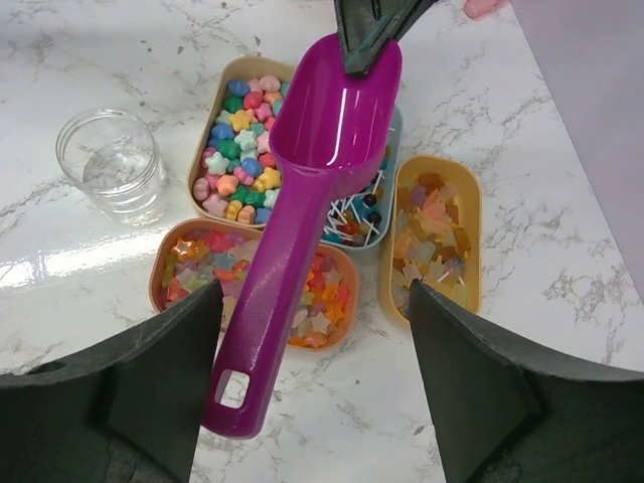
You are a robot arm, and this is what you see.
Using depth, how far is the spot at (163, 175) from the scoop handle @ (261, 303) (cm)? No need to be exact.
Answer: 32
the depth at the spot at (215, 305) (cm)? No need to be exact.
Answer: 14
